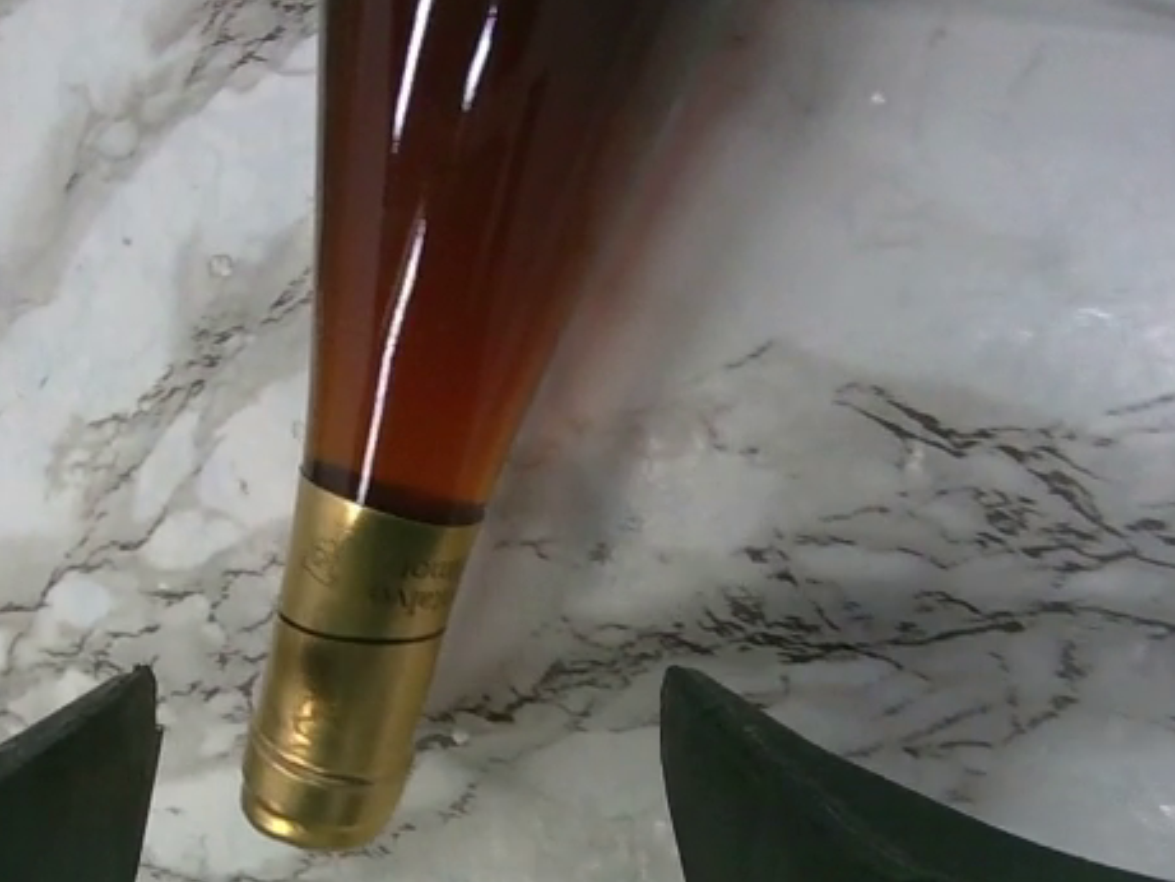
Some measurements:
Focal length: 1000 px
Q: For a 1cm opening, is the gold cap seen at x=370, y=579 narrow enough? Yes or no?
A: no
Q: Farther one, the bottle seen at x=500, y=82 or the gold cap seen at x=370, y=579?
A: gold cap
